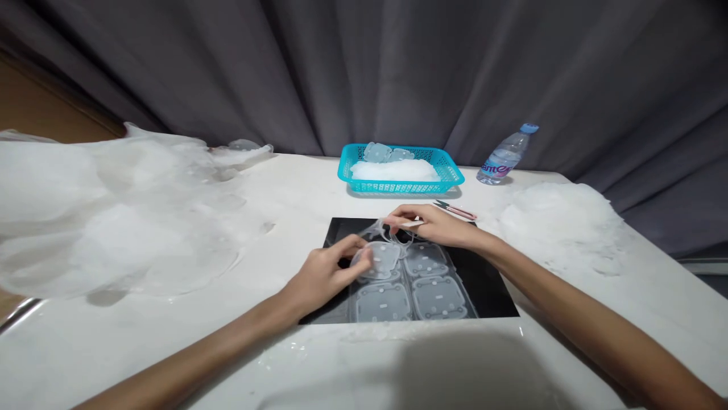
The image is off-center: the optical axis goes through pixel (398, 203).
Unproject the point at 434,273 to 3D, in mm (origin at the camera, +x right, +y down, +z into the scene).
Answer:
(58, 149, 292)

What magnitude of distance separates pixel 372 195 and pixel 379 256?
0.20 m

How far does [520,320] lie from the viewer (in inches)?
10.13

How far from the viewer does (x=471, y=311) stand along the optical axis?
0.841ft

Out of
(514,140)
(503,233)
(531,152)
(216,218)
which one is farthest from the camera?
(531,152)

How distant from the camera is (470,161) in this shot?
0.56m

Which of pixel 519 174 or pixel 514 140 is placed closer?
pixel 514 140

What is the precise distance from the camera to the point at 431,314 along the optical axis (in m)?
0.25

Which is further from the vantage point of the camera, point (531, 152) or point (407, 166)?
point (531, 152)

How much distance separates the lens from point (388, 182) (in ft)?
1.29

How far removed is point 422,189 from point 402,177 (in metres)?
0.07

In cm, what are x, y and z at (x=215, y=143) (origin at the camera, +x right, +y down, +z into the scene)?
(-47.7, -20.8, 47.7)

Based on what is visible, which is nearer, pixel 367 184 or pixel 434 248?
pixel 434 248

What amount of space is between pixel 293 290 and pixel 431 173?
0.41 m

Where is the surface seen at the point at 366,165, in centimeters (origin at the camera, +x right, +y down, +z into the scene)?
(-7.8, -12.6, 45.4)

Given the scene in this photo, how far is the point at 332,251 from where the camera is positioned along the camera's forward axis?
221mm

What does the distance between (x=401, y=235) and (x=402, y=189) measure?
0.14 m

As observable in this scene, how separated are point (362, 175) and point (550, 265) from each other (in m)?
0.46

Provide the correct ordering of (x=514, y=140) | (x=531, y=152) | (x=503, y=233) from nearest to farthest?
(x=503, y=233) → (x=514, y=140) → (x=531, y=152)

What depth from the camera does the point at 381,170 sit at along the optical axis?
453 mm

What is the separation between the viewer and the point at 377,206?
40.3 cm

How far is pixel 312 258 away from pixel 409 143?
428 millimetres

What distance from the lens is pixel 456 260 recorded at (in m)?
0.32
